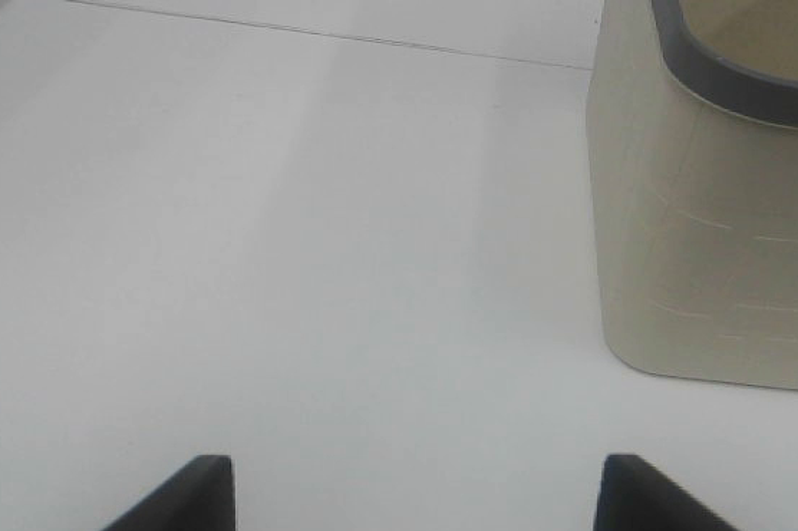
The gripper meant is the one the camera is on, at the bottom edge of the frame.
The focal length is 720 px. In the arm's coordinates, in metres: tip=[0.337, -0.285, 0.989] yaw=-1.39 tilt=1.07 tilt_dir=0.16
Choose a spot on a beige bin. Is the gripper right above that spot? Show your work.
Beige bin: at (732, 215)
Going straight down, the gripper lands: below the picture
Gap right in the picture ≈ 0.158 m
Gap up in the picture ≈ 0.202 m
Picture right, in the arm's axes = (cos(yaw), sin(yaw)) = (cos(-1.39), sin(-1.39)) = (0.180, -0.984)
Picture up, in the arm's axes = (-sin(yaw), cos(yaw)) = (0.984, 0.180)
Move = gap right × picture right + gap up × picture up = 0.158 × (0.180, -0.984) + 0.202 × (0.984, 0.180) = (0.227, -0.119) m
Goal = tip + move = (0.337, -0.285) + (0.227, -0.119) = (0.564, -0.404) m
Distance to move = √(0.227² + (-0.119)²) = 0.256 m
Lined up (within 0.02 m)? 0.256 ≥ 0.02, so no
